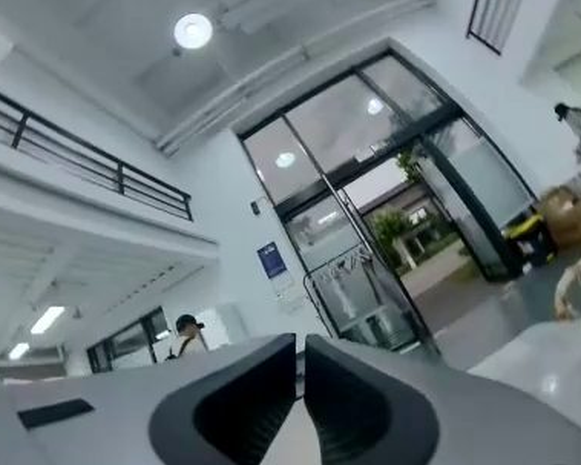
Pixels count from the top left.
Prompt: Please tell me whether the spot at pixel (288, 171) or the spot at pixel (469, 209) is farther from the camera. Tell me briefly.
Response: My answer is the spot at pixel (288, 171).

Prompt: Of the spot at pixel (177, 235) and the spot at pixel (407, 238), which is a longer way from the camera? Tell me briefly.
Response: Probably the spot at pixel (407, 238).

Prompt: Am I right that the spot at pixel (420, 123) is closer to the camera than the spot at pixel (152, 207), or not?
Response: no

